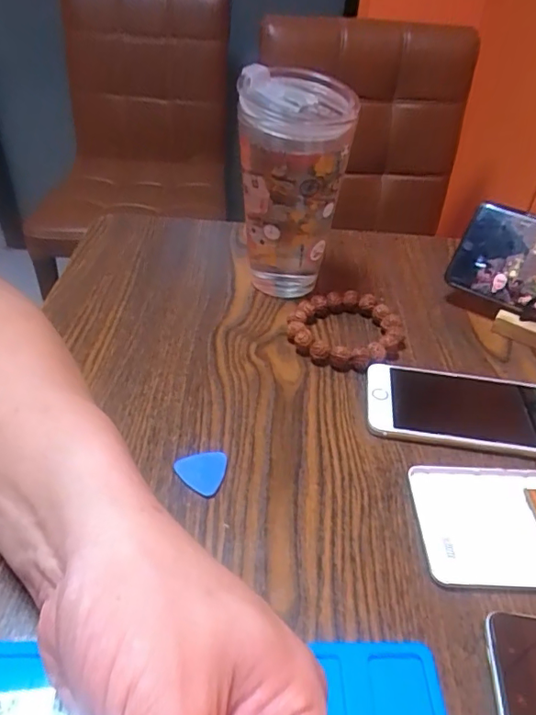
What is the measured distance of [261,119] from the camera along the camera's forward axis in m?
0.362

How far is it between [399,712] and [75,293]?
36.2 centimetres

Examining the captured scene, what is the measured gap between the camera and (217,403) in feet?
1.170

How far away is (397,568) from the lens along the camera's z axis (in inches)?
10.78

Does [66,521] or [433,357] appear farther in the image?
[433,357]

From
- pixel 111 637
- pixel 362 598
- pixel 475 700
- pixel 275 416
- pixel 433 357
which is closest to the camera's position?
pixel 111 637

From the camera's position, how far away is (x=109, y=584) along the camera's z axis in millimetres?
162

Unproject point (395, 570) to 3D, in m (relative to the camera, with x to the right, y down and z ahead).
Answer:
(0.065, 0.108, 0.273)

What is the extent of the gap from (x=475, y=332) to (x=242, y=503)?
258 millimetres

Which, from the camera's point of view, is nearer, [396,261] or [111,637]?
[111,637]

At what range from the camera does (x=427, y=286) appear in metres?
0.471

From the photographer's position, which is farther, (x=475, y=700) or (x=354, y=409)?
(x=354, y=409)

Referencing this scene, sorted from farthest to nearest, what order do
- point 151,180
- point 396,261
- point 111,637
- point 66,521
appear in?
point 151,180
point 396,261
point 66,521
point 111,637

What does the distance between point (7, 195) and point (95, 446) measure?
1.757m

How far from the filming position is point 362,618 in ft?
0.832

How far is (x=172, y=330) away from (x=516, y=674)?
0.298 m

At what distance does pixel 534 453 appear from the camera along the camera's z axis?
1.085 feet

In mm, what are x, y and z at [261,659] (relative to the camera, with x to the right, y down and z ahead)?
(-2, 92, 164)

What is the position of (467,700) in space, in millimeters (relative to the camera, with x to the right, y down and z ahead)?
(86, 148, 231)

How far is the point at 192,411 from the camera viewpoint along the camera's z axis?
1.143ft

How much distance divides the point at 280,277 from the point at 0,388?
268 millimetres

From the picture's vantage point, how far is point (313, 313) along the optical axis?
0.426 metres

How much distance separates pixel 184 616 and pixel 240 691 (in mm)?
27
